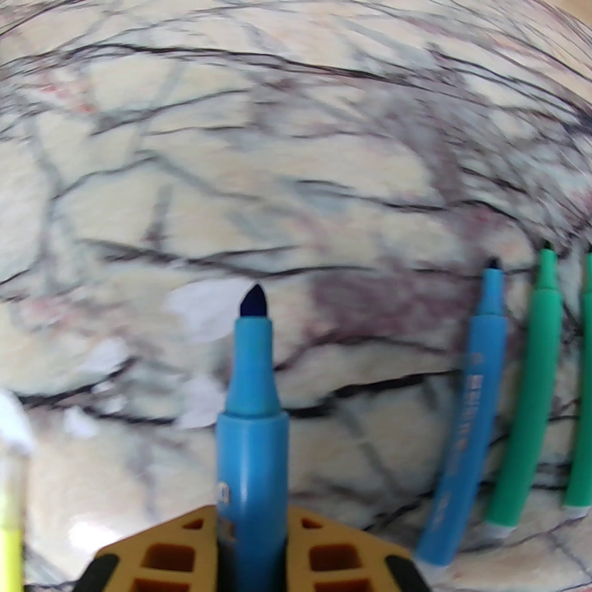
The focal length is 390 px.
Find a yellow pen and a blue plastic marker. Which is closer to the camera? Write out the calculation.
Yellow pen: pixel (6, 533), depth ≈ 12.0 cm
Blue plastic marker: pixel (253, 422), depth ≈ 6.4 cm
Depths: 6.4 < 12.0
Closer: blue plastic marker
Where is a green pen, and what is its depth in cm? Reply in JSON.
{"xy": [546, 303], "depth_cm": 11.9}
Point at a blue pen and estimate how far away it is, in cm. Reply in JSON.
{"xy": [438, 543], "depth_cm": 10.2}
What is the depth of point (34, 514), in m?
0.13
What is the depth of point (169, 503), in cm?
12.9
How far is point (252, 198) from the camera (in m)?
0.16
